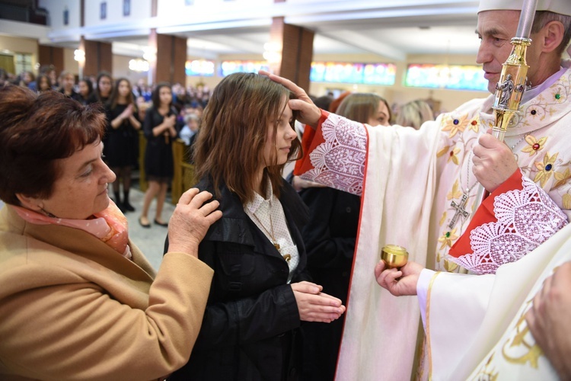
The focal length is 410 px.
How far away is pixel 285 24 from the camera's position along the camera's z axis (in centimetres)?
964

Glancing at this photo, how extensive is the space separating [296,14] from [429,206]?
28.8 ft

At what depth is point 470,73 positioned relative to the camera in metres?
13.8

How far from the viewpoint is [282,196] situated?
1606 millimetres

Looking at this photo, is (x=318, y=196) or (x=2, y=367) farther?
(x=318, y=196)

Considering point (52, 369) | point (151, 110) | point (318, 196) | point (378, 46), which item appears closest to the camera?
point (52, 369)

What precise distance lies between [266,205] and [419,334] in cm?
80

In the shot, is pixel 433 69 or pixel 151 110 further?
pixel 433 69

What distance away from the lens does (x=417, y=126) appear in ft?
13.7

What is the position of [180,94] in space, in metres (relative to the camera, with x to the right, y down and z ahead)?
(-2.78, -2.54, 10.77)

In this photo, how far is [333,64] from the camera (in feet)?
56.7

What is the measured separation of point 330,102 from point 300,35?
6809mm

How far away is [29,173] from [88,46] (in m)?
17.8

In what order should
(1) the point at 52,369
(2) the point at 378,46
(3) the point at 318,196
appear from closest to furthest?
(1) the point at 52,369, (3) the point at 318,196, (2) the point at 378,46

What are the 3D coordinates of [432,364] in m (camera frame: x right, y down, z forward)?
(0.41, 0.49, 1.14)

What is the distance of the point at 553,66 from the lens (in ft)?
4.37

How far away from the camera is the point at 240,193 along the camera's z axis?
135 cm

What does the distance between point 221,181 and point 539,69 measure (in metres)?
1.09

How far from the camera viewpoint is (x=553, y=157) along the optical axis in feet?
4.07

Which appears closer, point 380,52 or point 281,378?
point 281,378

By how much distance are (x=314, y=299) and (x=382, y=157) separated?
0.64m

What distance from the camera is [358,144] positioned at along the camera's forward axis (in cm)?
167

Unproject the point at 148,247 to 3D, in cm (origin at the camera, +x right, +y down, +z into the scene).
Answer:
(-142, 59, 421)
